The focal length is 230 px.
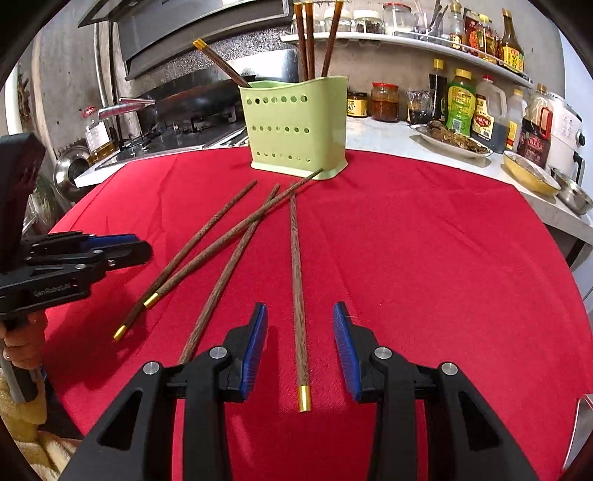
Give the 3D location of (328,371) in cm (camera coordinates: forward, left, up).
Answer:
(12.2, -1.7, -7.1)

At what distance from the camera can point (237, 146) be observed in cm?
44.6

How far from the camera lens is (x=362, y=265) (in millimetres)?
180

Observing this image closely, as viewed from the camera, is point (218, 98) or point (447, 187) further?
point (218, 98)

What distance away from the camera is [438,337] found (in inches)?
4.99

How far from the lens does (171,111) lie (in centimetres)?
50.7

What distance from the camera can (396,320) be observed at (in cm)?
14.2

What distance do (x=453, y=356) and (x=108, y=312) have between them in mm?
288

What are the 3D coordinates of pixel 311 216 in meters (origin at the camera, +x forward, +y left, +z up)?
(0.232, -0.012, 0.037)

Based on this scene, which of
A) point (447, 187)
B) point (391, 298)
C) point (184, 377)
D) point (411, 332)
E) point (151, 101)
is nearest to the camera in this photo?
point (184, 377)

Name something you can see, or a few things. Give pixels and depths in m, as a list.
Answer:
- red cloth (425, 259): 0.179 m
- green holder (296, 129): 0.259 m
- counter (385, 136): 0.470 m

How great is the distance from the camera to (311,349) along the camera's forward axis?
0.134m

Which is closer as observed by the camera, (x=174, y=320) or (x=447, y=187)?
(x=174, y=320)

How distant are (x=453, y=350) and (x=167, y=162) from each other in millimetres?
587

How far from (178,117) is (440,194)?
718 mm

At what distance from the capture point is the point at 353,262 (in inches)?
7.21

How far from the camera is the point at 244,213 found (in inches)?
9.70

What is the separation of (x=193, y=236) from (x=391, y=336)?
7.99 inches
